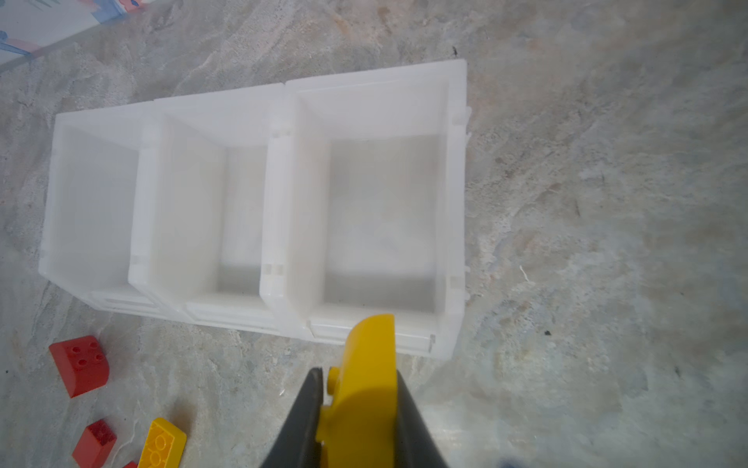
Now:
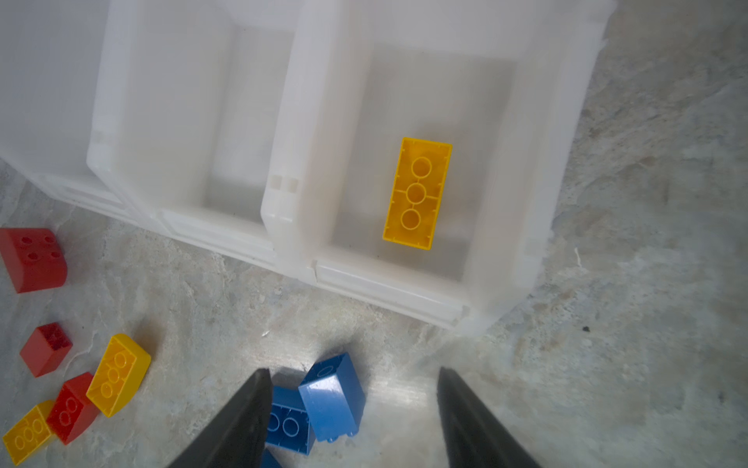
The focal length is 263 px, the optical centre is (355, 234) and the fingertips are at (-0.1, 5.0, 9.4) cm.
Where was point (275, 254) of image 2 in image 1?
[277, 322]
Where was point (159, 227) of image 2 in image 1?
[184, 317]
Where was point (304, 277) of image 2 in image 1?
[304, 336]
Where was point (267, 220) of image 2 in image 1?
[265, 298]
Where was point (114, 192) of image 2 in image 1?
[147, 296]
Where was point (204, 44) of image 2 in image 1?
[202, 170]
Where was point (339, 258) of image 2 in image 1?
[329, 314]
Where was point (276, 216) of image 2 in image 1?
[271, 294]
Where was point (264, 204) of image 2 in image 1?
[261, 286]
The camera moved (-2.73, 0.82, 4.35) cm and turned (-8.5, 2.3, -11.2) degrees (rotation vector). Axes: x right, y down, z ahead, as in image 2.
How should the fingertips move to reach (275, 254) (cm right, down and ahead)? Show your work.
In image 1: (277, 322)
Lens distortion: small
Corrected for the turn = (277, 322) rotated by (8.5, -2.3, 11.2) degrees = (257, 264)
Shift in x = 257 - 275 = -18 px
Pixels from centre = 257 - 355 = -98 px
Depth = (focal length × move right - pixels from centre × move ahead) / shift = (263 × (-2.73) - (-98) × 4.35) / (-18) = (-717.99 - (-426.3)) / (-18) = -291.69 / (-18) = 16.2 cm
Right of the camera = (x - centre x) × depth / focal length = (275 - 355) × 16.2 / 263 = -4.9 cm
Down from the camera = (y - centre y) × depth / focal length = (254 - 234) × 16.2 / 263 = 1.2 cm
Offset = (right, down, depth) - fingertips = (-4.9, 1.2, 16.2) - (-0.1, 5.0, 9.4) = (-4.8, -3.8, 6.8) cm
If I closed now, would that point be between the fingertips? no
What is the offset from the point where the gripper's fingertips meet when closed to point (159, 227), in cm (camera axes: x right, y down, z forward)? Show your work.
In image 1: (184, 317)
Lens distortion: small, but non-square pixels can throw off triangulation
Depth ≈ 19.5 cm
Right of the camera = (x - centre x) × depth / focal length = (159 - 355) × 19.5 / 263 = -14.5 cm
Down from the camera = (y - centre y) × depth / focal length = (227 - 234) × 19.5 / 263 = -0.5 cm
Offset = (right, down, depth) - fingertips = (-14.5, -0.5, 19.5) - (-0.1, 5.0, 9.4) = (-14.4, -5.5, 10.1) cm
If I closed now, would that point be between the fingertips? no
